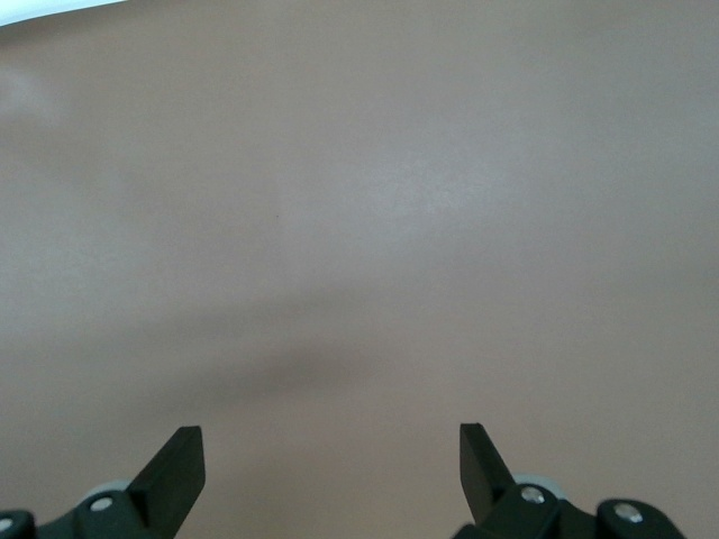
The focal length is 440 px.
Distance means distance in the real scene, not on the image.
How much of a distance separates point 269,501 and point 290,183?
444mm

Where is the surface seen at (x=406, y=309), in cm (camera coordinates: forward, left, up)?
(59.4, -6.0, -5.2)

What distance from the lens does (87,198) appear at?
1.893ft

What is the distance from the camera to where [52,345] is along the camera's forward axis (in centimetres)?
59.0

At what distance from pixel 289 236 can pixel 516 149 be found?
1.068 feet

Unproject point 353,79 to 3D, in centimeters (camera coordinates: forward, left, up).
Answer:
(57.0, 1.2, 25.3)

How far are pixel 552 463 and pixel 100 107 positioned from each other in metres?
0.787

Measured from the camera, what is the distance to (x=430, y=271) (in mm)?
591

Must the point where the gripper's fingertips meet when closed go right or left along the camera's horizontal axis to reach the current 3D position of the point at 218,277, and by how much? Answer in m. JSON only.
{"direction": "left", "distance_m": 0.184}

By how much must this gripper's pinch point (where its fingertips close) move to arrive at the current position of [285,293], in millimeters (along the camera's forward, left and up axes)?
(426, 93, 29)

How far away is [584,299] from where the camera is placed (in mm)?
596

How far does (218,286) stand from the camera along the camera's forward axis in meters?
0.588

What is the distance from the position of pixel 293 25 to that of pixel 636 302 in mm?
595

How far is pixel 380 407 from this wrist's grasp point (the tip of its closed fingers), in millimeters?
458

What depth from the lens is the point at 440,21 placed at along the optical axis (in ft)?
1.856

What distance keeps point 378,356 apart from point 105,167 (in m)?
0.445

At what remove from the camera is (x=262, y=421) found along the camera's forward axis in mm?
601

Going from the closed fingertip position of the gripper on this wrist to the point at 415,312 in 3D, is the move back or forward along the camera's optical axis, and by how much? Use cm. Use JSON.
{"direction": "forward", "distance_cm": 43.0}

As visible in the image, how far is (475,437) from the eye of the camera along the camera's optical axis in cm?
13.5

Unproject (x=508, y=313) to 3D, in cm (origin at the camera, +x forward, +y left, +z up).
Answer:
(59.7, -20.1, -5.9)

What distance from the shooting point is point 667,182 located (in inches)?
22.96

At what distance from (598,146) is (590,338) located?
262 mm
